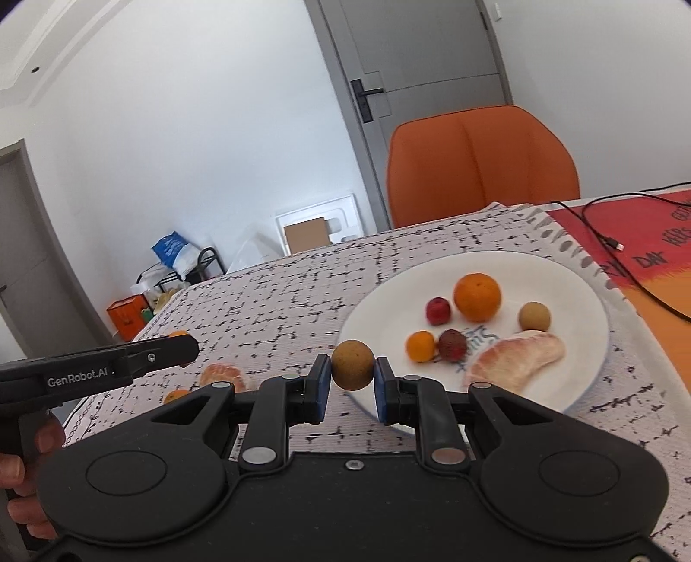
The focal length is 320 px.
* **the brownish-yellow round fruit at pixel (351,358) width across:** 0.6 inches
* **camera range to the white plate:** 10.9 inches
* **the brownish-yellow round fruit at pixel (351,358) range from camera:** 4.8 inches
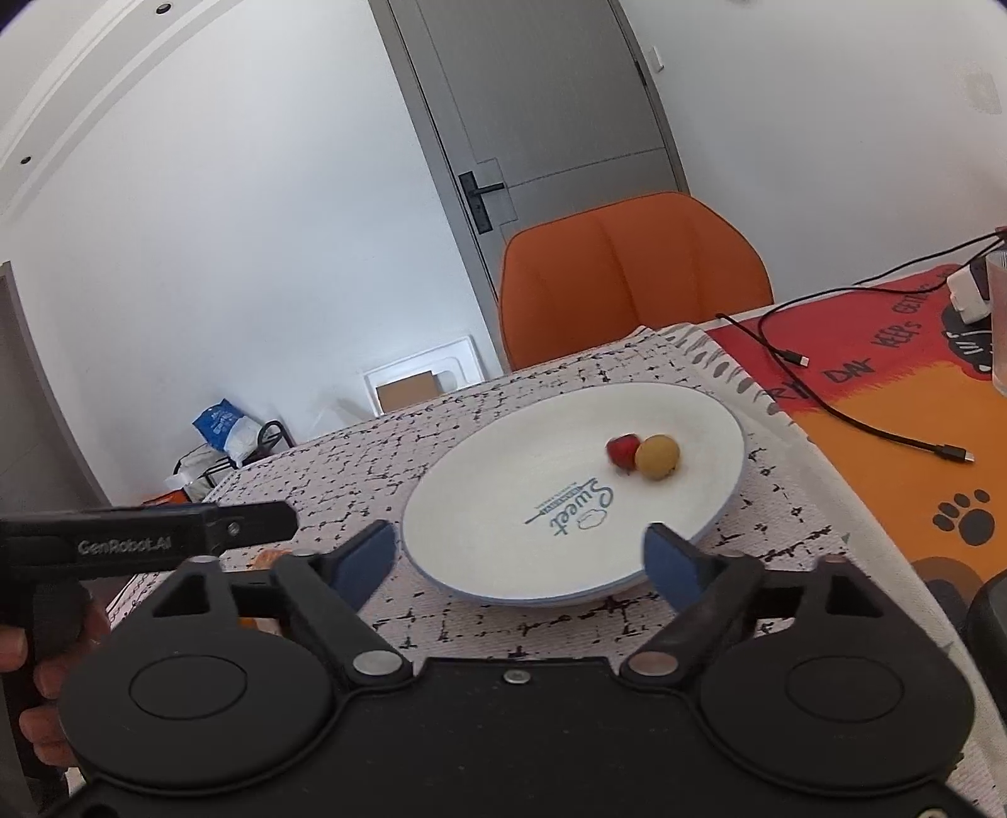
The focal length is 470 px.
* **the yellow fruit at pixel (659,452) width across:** 1.1 inches
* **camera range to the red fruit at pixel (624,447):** 11.2 inches
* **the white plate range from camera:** 11.4 inches
